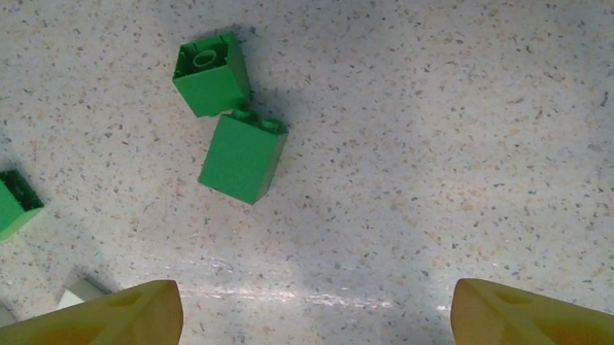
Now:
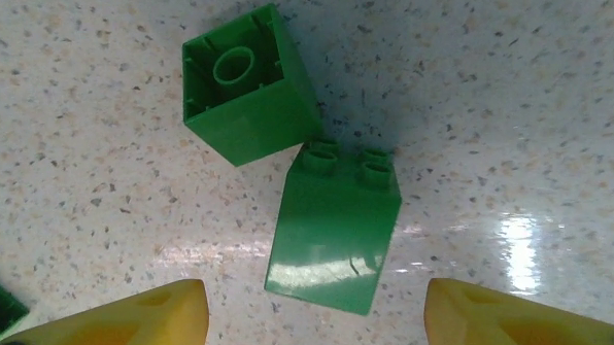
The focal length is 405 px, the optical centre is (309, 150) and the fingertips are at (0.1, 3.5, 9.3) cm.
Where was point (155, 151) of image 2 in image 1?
[151, 107]
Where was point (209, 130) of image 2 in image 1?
[184, 87]
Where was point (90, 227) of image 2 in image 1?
[100, 151]
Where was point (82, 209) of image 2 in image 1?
[98, 138]
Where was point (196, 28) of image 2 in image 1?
[190, 39]
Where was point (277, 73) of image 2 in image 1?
[224, 62]
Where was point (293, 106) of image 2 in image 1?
[230, 80]
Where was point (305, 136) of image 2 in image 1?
[238, 103]
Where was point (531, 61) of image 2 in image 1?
[368, 83]
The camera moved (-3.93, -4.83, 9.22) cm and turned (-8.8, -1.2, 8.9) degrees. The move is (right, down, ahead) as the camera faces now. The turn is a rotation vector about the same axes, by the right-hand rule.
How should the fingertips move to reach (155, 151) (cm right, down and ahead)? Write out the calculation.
In image 1: (151, 107)
Lens distortion: small
With the camera's turn undone = (151, 107) rotated by (8.8, 1.2, -8.9) degrees = (147, 69)
Parallax in y = 69 - 151 = -82 px
Pixels from centre = 69 - 150 = -81 px
Depth = (focal length · move down - pixels from centre · move ahead) / parallax = (405 · (-4.83) - (-81) · 9.22) / (-82) = (-1956.15 - (-746.82)) / (-82) = -1209.33 / (-82) = 14.7 cm
Right of the camera = (x - centre x) · depth / focal length = (155 - 309) · 14.7 / 405 = -5.6 cm
Down from the camera = (y - centre y) · depth / focal length = (151 - 150) · 14.7 / 405 = 0.0 cm
Offset = (right, down, depth) - fingertips = (-5.6, 0.0, 14.7) - (0.1, 3.5, 9.3) = (-5.7, -3.5, 5.4) cm
Between the fingers? no
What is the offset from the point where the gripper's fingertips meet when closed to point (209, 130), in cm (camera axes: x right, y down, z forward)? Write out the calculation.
In image 1: (184, 87)
Lens distortion: small
With the camera's turn undone = (184, 87) rotated by (8.8, 1.2, -8.9) degrees = (176, 42)
Parallax in y = 42 - 130 = -88 px
Pixels from centre = 42 - 150 = -108 px
Depth = (focal length · move down - pixels from centre · move ahead) / parallax = (405 · (-4.83) - (-108) · 9.22) / (-88) = (-1956.15 - (-995.76)) / (-88) = -960.39 / (-88) = 10.9 cm
Right of the camera = (x - centre x) · depth / focal length = (209 - 309) · 10.9 / 405 = -2.7 cm
Down from the camera = (y - centre y) · depth / focal length = (130 - 150) · 10.9 / 405 = -0.5 cm
Offset = (right, down, depth) - fingertips = (-2.7, -0.5, 10.9) - (0.1, 3.5, 9.3) = (-2.8, -4.0, 1.6) cm
Between the fingers? no
